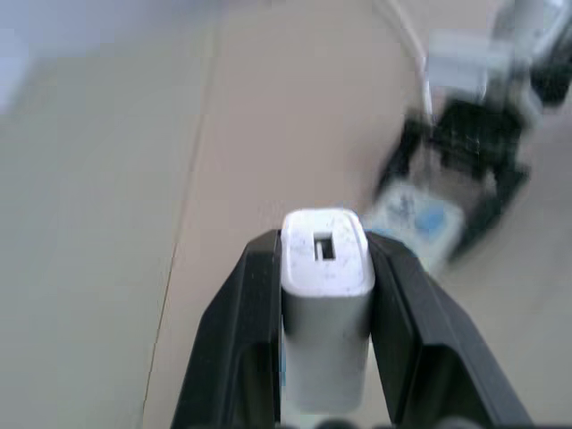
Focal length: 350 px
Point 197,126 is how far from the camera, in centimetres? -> 44.1 cm.
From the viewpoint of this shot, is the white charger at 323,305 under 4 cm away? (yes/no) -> no
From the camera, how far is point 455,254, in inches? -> That's 8.9 in.
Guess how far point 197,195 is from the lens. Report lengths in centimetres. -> Estimated at 36.5 cm.
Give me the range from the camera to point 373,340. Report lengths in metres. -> I'd say 0.082 m.
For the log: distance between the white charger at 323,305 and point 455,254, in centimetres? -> About 18.1 cm, straight-line.
